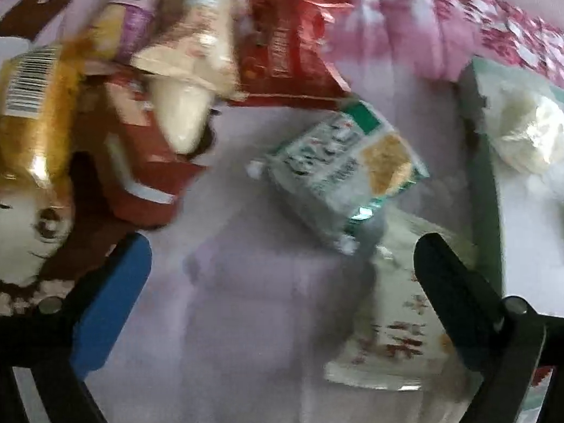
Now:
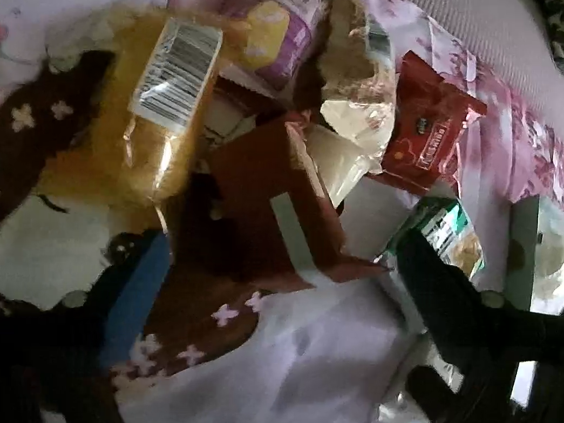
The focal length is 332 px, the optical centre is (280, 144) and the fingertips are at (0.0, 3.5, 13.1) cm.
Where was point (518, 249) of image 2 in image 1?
[472, 127]
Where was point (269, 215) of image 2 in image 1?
[107, 154]
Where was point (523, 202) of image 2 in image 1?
[463, 76]
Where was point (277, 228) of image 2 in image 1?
[112, 162]
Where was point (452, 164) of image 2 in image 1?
[316, 62]
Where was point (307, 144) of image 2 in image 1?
[140, 93]
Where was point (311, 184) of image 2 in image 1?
[121, 117]
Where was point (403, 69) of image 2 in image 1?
[251, 1]
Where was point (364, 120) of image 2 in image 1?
[185, 56]
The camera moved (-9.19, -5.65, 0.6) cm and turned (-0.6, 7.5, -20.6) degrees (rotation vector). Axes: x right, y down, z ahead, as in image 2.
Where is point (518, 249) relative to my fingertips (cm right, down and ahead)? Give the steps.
In image 1: (472, 127)
Lens distortion: too large to triangulate
Estimated depth ≈ 20.5 cm
Right of the camera ≈ 19.0 cm
Down from the camera ≈ 8.4 cm
From the fingertips = (right, down, depth) − fingertips = (19.0, 8.4, 20.5) − (0.0, 3.5, 13.1) = (19.0, 4.9, 7.4) cm
Between the fingers? no
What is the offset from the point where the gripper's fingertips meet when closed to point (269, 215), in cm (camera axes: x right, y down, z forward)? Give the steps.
In image 1: (107, 154)
Lens distortion: too large to triangulate
Estimated depth ≈ 12.5 cm
Right of the camera = (x − centre x) × depth / focal length = (269 − 280) × 12.5 / 332 = -0.4 cm
Down from the camera = (y − centre y) × depth / focal length = (215 − 144) × 12.5 / 332 = 2.7 cm
From the fingertips = (right, down, depth) − fingertips = (-0.4, 2.7, 12.5) − (0.0, 3.5, 13.1) = (-0.4, -0.8, -0.6) cm
Between the fingers? yes
